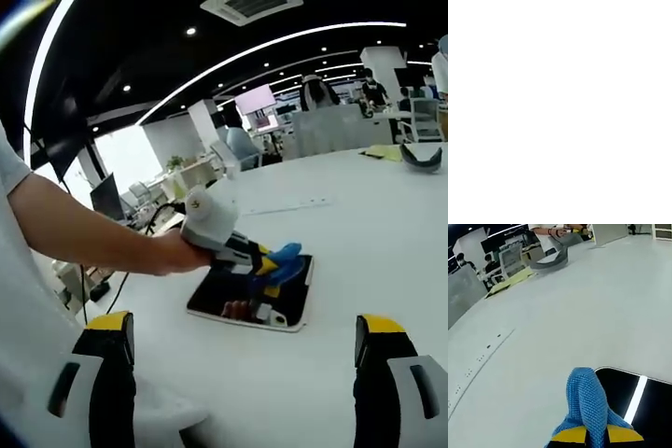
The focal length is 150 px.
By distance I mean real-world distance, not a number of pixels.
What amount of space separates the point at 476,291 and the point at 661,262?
964mm

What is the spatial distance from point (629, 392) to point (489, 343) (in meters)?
0.299

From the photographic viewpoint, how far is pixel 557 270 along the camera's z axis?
583 mm

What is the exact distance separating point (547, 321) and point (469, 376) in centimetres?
19.5

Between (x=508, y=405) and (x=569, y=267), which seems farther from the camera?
(x=569, y=267)

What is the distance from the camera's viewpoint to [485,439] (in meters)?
0.149

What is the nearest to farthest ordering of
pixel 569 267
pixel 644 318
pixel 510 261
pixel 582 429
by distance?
pixel 582 429
pixel 644 318
pixel 569 267
pixel 510 261

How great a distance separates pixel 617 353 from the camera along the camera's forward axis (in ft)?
0.573

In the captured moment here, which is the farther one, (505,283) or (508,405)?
(505,283)

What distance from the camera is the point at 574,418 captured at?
4.29 inches

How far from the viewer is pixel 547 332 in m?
0.261

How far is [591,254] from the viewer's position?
26.24 inches

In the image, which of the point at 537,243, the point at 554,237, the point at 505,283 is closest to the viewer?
the point at 505,283

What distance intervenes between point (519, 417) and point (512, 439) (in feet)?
0.093

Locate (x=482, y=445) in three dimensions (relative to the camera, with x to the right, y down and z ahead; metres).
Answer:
(-0.112, 0.133, 0.143)

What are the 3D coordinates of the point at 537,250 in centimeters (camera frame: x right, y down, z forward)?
(-78.9, -256.3, 402.8)

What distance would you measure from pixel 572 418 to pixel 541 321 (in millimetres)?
217

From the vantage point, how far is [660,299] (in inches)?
9.10

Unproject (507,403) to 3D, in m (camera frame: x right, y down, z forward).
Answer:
(-0.074, 0.084, 0.180)

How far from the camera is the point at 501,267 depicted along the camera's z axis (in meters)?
2.073

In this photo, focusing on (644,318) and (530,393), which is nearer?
(530,393)

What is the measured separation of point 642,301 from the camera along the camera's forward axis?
241mm

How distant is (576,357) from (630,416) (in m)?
0.102
